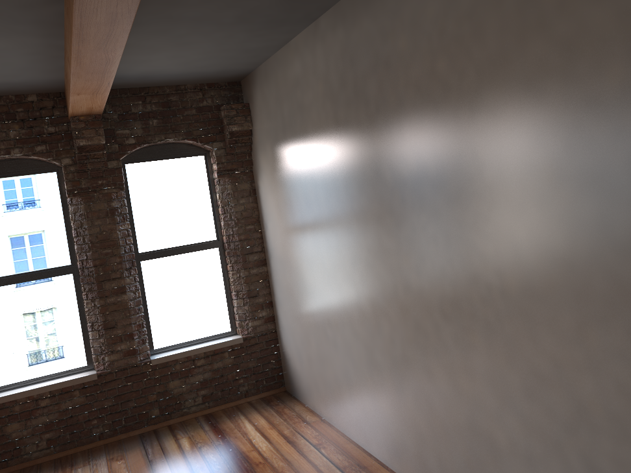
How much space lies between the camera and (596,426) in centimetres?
250

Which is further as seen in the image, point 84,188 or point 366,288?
point 84,188

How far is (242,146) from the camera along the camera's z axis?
6053 millimetres

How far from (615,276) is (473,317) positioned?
3.17ft

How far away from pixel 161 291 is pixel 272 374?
1492mm

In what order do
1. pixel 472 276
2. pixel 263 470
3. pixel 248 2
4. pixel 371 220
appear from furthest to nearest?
pixel 263 470
pixel 371 220
pixel 248 2
pixel 472 276

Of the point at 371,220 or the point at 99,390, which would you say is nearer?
the point at 371,220

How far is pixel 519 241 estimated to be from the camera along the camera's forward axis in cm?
271

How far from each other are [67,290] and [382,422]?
3.31 m

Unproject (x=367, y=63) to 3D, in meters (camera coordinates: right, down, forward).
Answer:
(0.33, -1.12, 3.68)

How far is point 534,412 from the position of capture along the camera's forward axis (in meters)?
2.83

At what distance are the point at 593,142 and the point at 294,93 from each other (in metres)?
3.01

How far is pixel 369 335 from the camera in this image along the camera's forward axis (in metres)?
4.31

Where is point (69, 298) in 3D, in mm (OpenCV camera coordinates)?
(-2399, 606, 5663)

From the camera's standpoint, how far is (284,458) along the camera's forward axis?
4.79 metres

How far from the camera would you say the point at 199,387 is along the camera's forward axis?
6019 millimetres

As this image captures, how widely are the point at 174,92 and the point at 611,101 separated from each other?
180 inches

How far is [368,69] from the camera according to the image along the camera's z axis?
368 centimetres

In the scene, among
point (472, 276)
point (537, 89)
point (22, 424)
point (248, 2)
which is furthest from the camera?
point (22, 424)

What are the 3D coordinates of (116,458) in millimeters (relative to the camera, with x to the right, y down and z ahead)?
(-1785, 1988, 5281)

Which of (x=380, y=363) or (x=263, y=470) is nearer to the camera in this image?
(x=380, y=363)

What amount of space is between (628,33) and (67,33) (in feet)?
9.85

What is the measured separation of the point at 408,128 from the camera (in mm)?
3384
